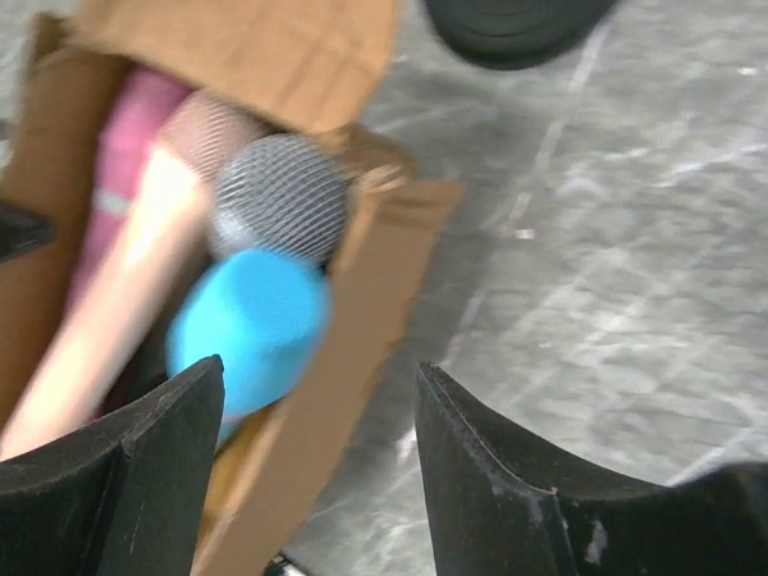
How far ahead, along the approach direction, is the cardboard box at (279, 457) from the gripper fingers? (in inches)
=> 0.7 in
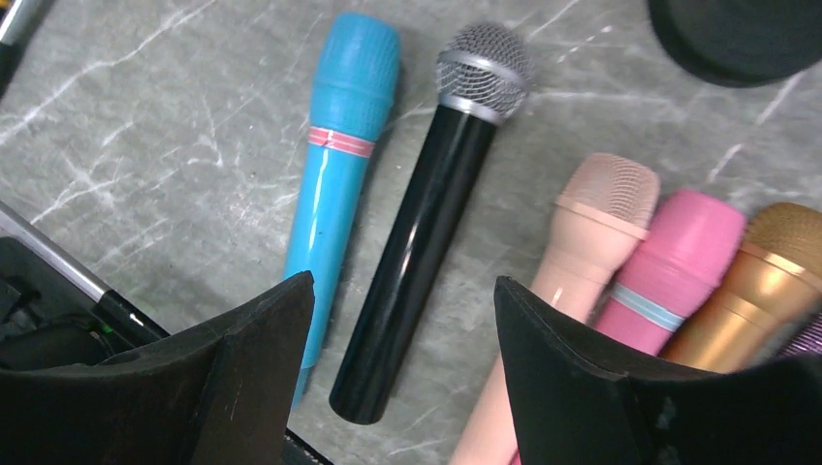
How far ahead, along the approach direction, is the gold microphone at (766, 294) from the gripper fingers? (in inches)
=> 1.1 in
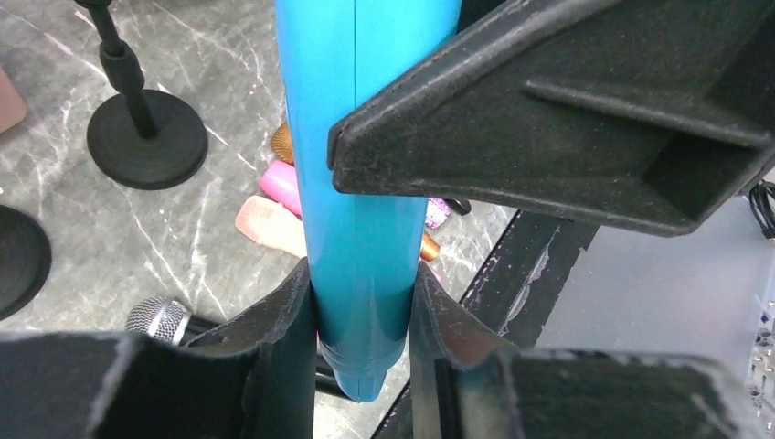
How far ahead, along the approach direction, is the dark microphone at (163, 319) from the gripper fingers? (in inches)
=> 3.2 in
